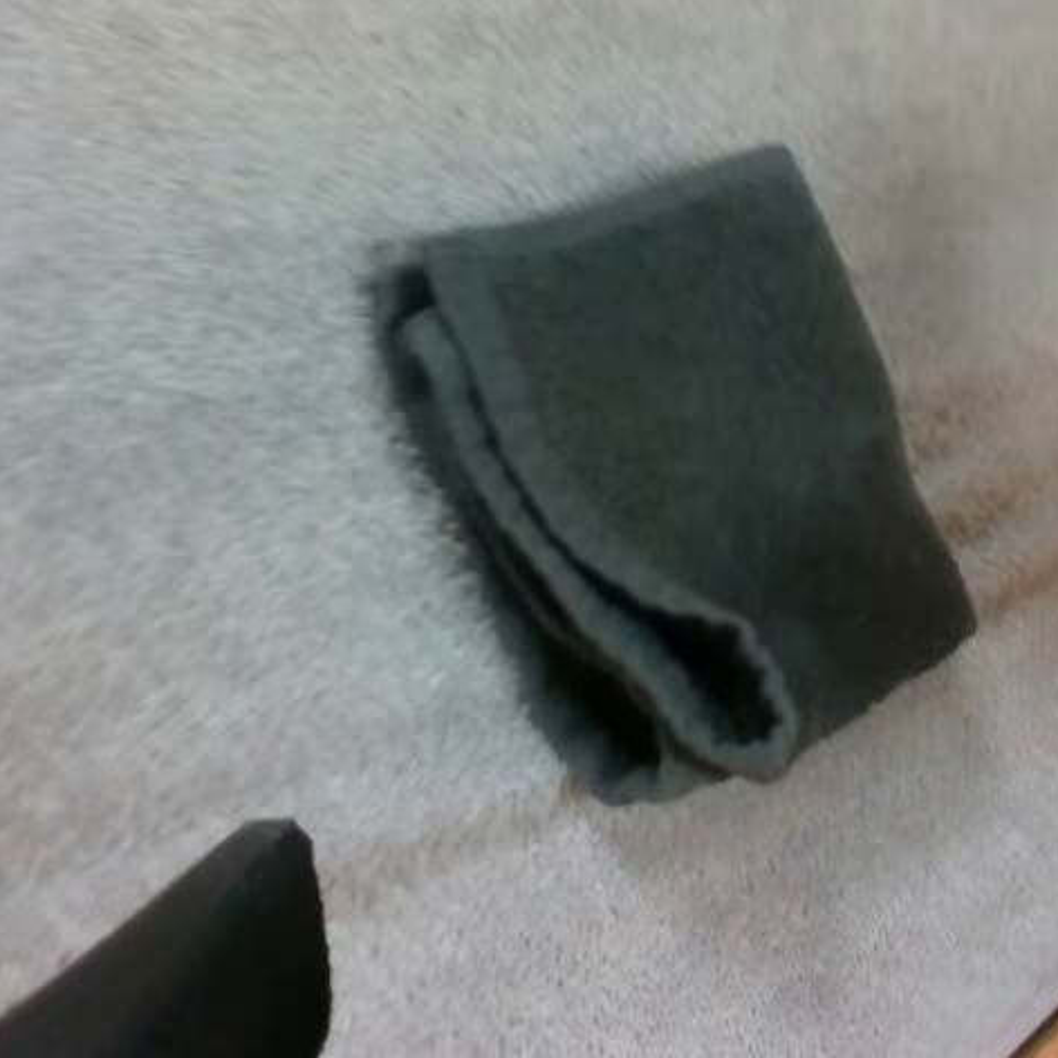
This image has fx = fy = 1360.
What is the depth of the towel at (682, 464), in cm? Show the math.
True span ~ 15.7 cm
Edges: (592, 209), (788, 762)
Apparent span = sqrt((788 - 592)**2 + (762 - 209)**2) = 587 px
Depth = focal length * true span / apparent span = 1360 * 15.7 / 587 = 36.4 cm
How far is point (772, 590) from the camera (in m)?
0.37
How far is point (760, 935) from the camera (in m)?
0.37
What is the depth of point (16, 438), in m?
0.27
